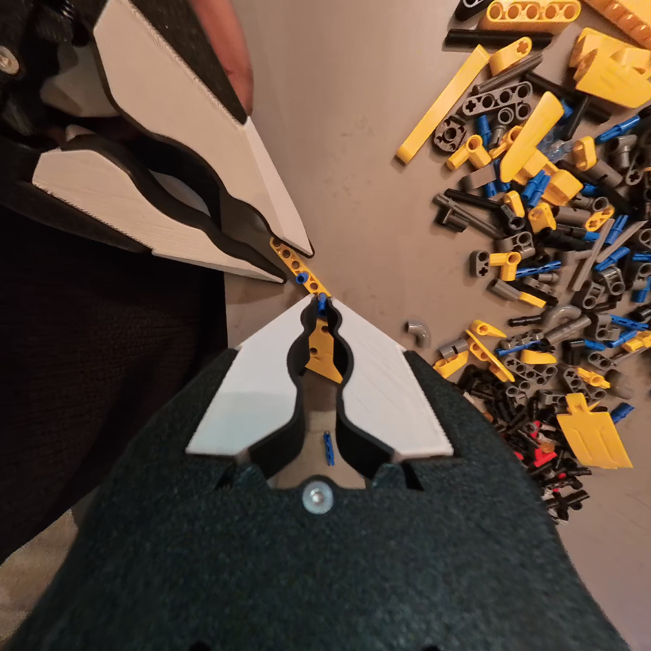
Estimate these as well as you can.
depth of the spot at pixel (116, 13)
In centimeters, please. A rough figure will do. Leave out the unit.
7
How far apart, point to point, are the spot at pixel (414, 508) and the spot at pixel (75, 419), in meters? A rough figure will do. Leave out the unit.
0.19
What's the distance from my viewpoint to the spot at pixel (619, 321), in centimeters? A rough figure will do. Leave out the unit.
16
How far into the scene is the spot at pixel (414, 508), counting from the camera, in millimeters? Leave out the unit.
51
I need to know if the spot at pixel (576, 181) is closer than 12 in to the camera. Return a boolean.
True
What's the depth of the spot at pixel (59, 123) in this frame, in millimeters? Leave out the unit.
101
